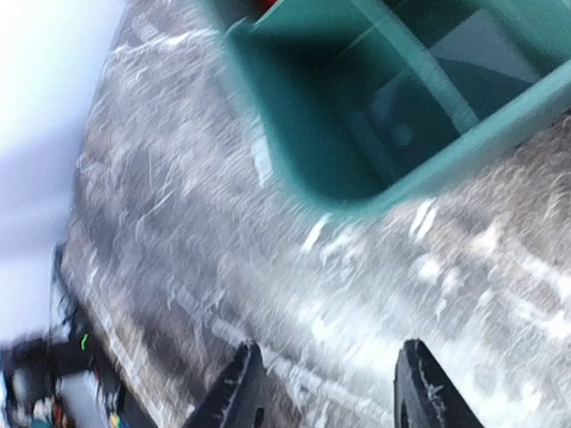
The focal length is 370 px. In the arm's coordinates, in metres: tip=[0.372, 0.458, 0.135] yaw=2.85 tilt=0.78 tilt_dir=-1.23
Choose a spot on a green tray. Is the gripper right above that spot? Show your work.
Green tray: at (394, 83)
Spot straight below the gripper: (450, 289)
Error right in the picture: about -0.029 m
Error up in the picture: about 0.113 m
Picture right, in the arm's axes = (cos(yaw), sin(yaw)) = (cos(2.85), sin(2.85)) = (-0.958, 0.287)
Picture up, in the arm's axes = (-sin(yaw), cos(yaw)) = (-0.287, -0.958)
Move = error right * picture right + error up * picture up = -0.029 * (-0.958, 0.287) + 0.113 * (-0.287, -0.958) = (-0.005, -0.117) m
New position = tip + move = (0.372, 0.458) + (-0.005, -0.117) = (0.367, 0.341) m
Length of the move = sqrt((-0.005)^2 + (-0.117)^2) = 0.117 m
Lined up (within 0.02 m)? 0.117 >= 0.02, so no
